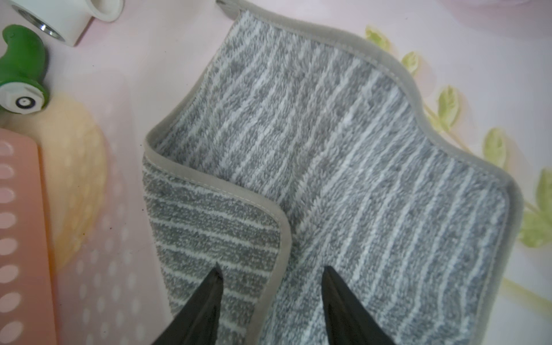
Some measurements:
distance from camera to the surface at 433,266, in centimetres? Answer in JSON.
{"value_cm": 12.2}
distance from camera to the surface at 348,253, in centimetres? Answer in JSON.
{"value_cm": 12.5}
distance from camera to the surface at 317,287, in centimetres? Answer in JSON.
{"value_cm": 12.1}
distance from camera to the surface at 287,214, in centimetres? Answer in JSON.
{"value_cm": 12.9}
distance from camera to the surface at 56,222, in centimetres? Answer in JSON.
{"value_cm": 13.5}
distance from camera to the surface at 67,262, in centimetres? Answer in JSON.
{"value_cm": 13.1}
